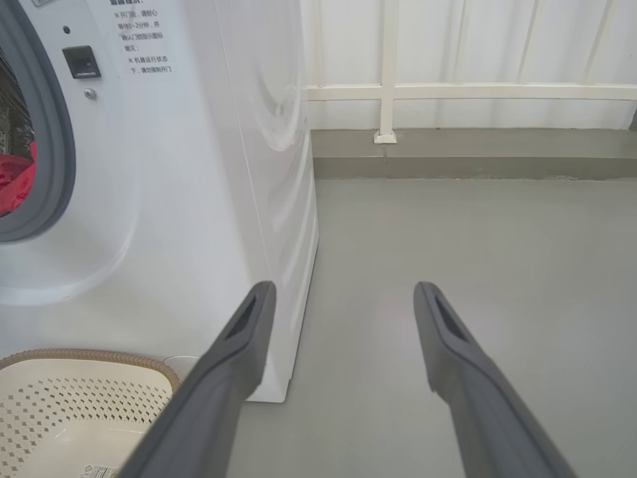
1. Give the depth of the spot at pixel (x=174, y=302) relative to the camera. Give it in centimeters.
That's 38.6 centimeters.
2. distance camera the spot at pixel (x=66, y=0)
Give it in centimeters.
Roughly 24.7 centimeters.
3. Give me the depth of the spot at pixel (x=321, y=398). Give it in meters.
0.528 meters from the camera.
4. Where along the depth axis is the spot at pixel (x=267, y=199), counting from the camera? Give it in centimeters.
Roughly 40.5 centimeters from the viewpoint.
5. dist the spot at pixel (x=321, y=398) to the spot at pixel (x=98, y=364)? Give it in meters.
roughly 0.314 meters
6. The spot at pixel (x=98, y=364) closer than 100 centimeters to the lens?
yep
